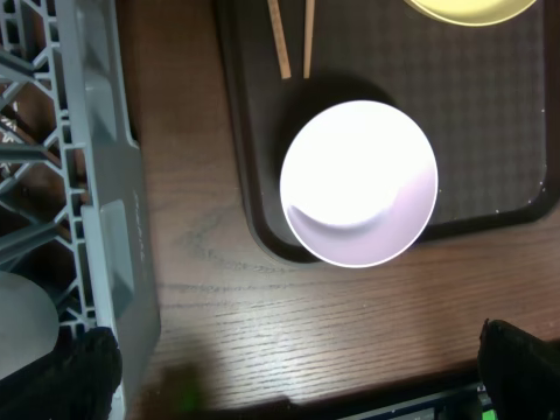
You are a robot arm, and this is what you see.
(1) Compute the depth of the surface at 510,349 in camera coordinates. [m]
Solution: 0.078
(2) Depth-wise, the surface at 34,308 or the surface at 194,216: which comes first?
Solution: surface at 34,308
(3) Say which is more distant from the camera: the surface at 510,189 or the surface at 35,278.
Solution: surface at 510,189
(4) Estimate how far from the lens the surface at 252,78 is. [m]
Solution: 0.293
(5) How far back from the lens is the surface at 450,138 in m?
Solution: 0.327
(6) Estimate the true distance between the surface at 510,349 and the surface at 194,216. [m]
Solution: 0.252
